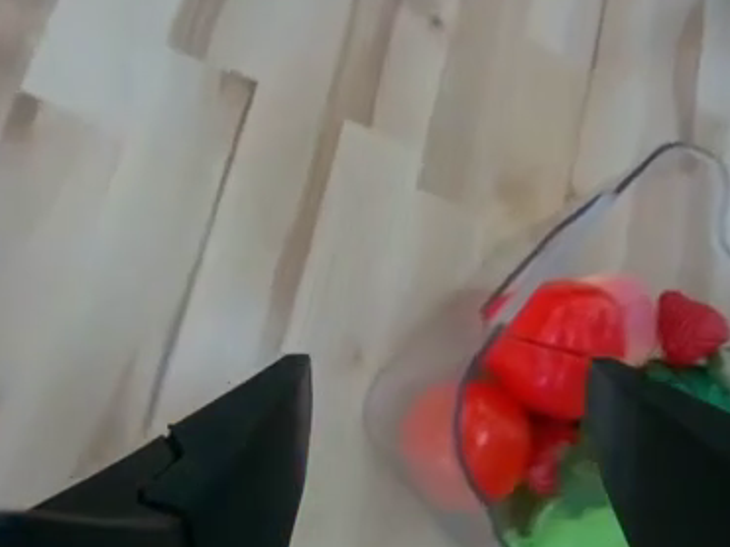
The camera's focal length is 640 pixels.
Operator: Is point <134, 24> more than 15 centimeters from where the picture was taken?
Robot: yes
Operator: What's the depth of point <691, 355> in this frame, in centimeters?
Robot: 28.8
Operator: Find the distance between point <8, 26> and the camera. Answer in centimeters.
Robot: 26.2
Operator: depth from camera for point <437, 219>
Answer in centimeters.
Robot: 32.0
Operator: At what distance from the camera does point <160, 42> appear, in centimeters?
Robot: 28.3
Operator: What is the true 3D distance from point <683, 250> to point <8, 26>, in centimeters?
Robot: 36.9
